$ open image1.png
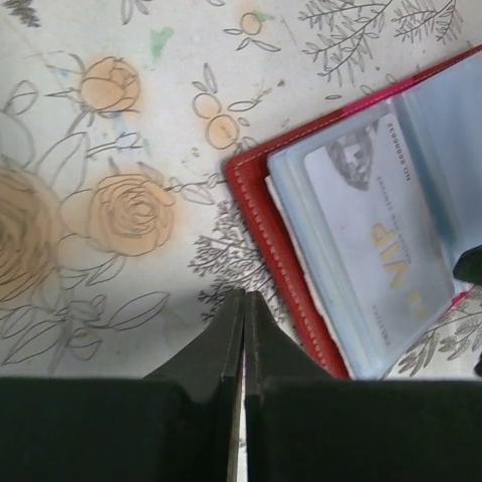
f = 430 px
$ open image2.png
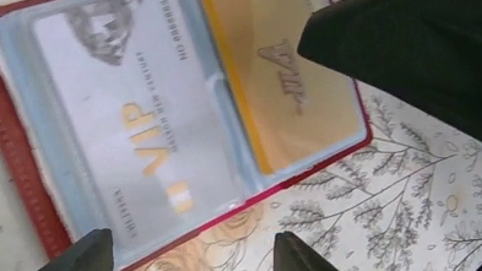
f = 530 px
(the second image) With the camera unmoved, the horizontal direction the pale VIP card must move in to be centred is right.
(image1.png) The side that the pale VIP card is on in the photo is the right.
